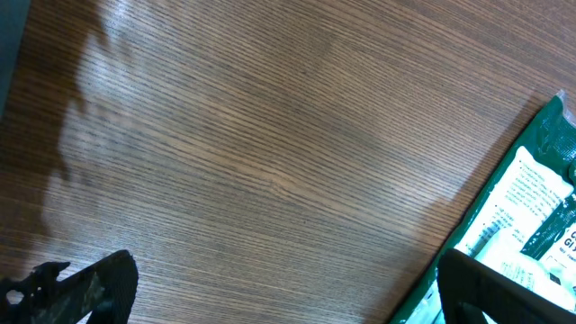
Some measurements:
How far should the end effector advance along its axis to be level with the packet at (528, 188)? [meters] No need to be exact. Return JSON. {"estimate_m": 0.10}
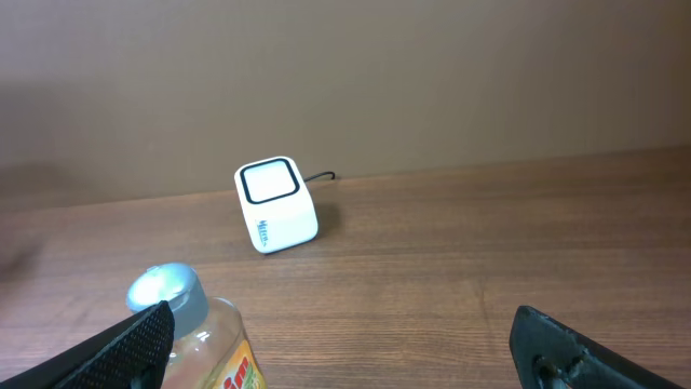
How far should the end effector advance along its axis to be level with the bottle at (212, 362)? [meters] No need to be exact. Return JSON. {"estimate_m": 0.05}
